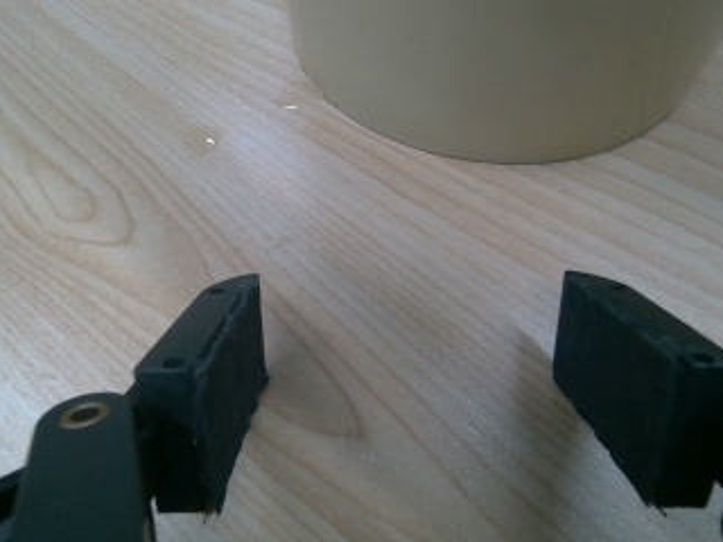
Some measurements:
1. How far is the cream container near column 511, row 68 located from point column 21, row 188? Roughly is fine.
132mm
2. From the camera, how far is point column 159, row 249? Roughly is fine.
124mm
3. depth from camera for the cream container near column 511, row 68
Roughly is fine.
111mm
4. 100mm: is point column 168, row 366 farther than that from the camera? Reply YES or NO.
NO
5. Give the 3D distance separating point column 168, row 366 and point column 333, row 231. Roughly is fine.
69mm
